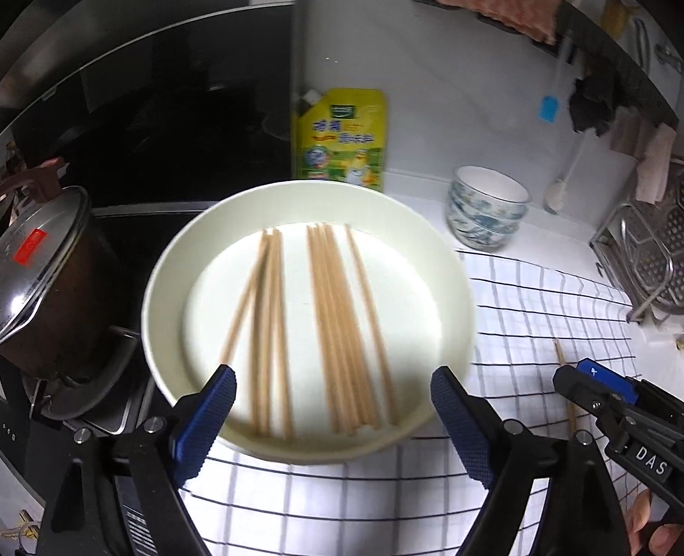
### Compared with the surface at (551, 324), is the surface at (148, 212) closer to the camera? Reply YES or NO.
NO

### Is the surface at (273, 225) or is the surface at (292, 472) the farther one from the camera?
the surface at (273, 225)

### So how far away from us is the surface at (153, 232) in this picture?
353 mm

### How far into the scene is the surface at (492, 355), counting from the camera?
279 mm

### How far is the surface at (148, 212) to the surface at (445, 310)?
474 mm

